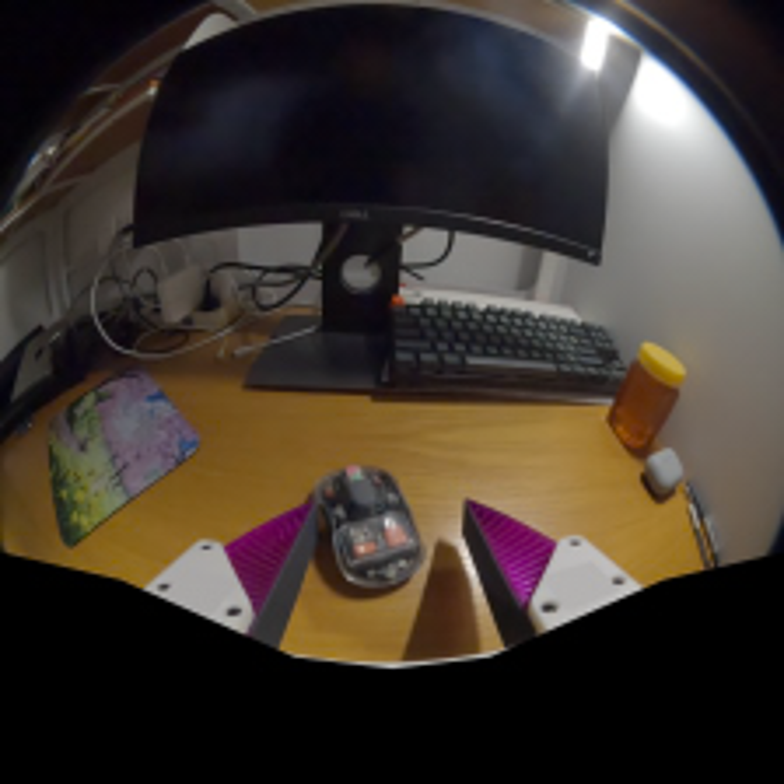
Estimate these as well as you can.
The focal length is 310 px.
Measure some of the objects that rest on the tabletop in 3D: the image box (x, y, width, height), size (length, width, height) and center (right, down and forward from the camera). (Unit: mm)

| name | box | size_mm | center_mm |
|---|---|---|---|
| transparent computer mouse | [315, 466, 109, 122] | [86, 54, 38] | [-16, 89, 189] |

